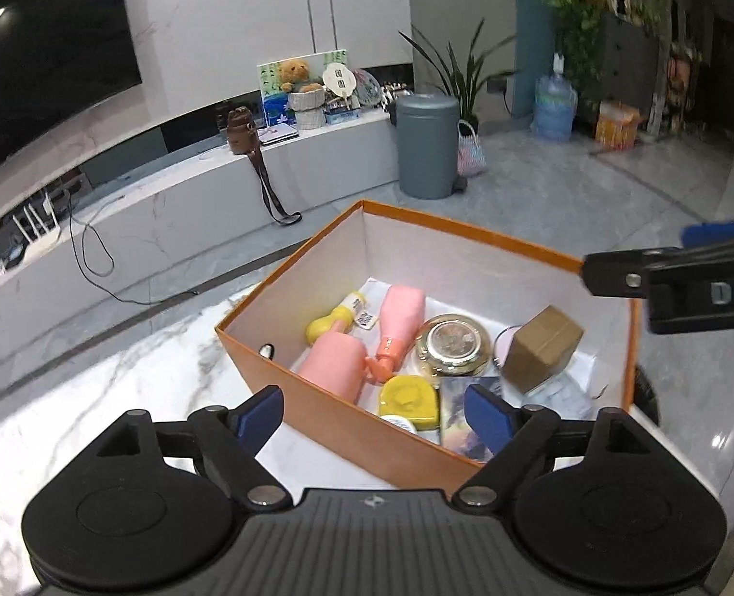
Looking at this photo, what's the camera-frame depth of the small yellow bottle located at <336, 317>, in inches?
approx. 14.5 in
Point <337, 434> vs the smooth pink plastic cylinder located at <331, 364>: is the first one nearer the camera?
yes
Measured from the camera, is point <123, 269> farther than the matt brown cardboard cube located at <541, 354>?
yes
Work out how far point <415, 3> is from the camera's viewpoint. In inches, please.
approx. 49.4 in
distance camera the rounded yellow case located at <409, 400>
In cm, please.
approx. 30.6 cm
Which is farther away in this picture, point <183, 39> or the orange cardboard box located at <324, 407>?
point <183, 39>
